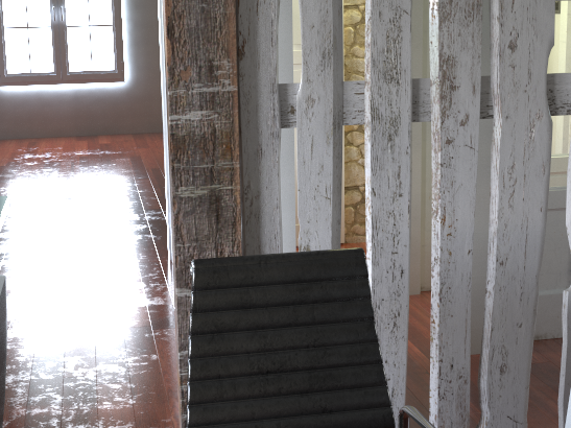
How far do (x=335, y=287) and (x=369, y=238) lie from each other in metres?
0.40

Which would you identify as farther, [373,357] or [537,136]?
[537,136]

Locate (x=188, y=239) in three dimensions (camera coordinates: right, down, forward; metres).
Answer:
(-0.25, 0.07, 2.41)

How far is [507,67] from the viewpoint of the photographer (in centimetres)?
254

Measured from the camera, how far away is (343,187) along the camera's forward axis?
20.3 feet

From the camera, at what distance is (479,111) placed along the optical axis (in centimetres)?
255

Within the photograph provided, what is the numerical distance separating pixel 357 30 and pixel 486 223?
2.25 meters

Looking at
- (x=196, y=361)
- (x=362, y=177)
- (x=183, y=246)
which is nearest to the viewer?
(x=196, y=361)

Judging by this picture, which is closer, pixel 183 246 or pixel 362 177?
pixel 183 246

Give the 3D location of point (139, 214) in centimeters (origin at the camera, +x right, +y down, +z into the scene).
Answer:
(-116, 0, 729)

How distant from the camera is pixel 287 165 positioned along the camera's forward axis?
274 centimetres

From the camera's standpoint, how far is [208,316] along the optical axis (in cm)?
215

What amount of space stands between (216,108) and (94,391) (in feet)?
6.56

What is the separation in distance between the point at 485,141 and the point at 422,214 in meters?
1.10

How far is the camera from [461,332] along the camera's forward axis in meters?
2.68

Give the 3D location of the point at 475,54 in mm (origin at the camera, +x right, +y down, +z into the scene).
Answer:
(516, -433, 2515)

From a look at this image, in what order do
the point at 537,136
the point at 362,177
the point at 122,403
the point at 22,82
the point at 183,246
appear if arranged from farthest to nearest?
the point at 22,82
the point at 362,177
the point at 122,403
the point at 537,136
the point at 183,246

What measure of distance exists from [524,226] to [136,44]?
976cm

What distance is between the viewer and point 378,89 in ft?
8.13

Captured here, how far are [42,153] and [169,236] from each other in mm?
5027

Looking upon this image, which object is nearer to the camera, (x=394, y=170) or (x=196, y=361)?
(x=196, y=361)

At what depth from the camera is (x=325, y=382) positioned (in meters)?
2.19

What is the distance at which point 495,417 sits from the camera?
277cm
